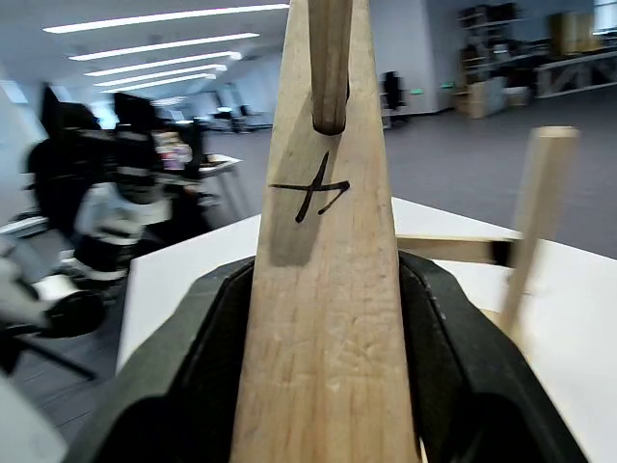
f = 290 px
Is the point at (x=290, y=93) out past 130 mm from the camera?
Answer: Nope
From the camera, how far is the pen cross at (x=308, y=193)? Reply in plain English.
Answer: The pen cross at (x=308, y=193) sits 88 mm from the camera.
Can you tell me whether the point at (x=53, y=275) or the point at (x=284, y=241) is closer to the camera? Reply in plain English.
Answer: The point at (x=53, y=275) and the point at (x=284, y=241) differ in depth, and the closer of them is the point at (x=284, y=241).
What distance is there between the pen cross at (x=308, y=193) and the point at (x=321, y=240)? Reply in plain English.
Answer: A straight line from the pen cross at (x=308, y=193) to the point at (x=321, y=240) would be 16 mm long.
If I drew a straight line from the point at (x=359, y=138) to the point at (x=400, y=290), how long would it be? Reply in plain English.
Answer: As the crow flies, the point at (x=359, y=138) to the point at (x=400, y=290) is 50 mm.
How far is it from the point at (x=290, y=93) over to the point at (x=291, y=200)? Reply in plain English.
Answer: The 3D distance between the point at (x=290, y=93) and the point at (x=291, y=200) comes to 44 mm.
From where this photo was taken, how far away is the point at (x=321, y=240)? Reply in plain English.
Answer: From the viewpoint of this photo, the point at (x=321, y=240) is 82 mm away.
